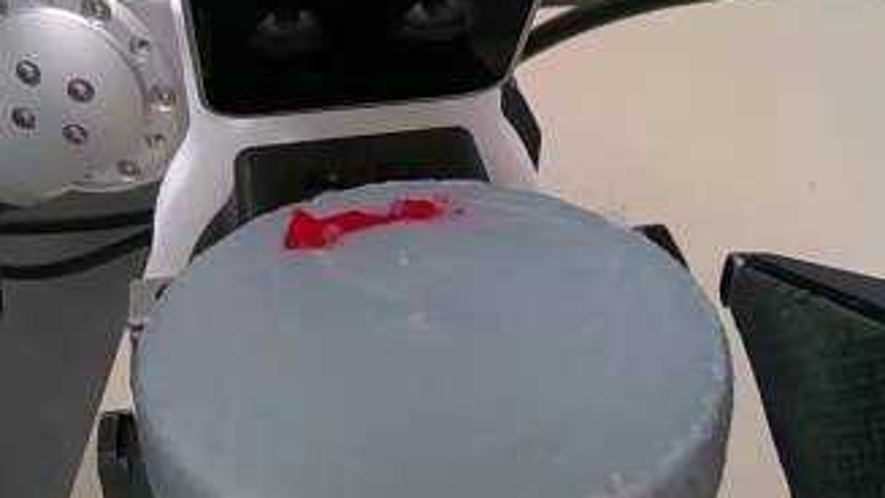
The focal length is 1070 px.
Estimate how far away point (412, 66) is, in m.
0.135
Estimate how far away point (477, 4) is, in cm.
12.4
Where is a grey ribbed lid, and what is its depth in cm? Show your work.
Location: (423, 431)
Edge pixels: (142, 411), (729, 411)
Span in pixels = 729 − 142 = 587 px
Real span ≈ 4.2 cm
Distance from the camera = focal length × real span ÷ span in pixels = 1070 × 4.2 ÷ 587 = 7.7 cm
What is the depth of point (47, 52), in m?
0.223
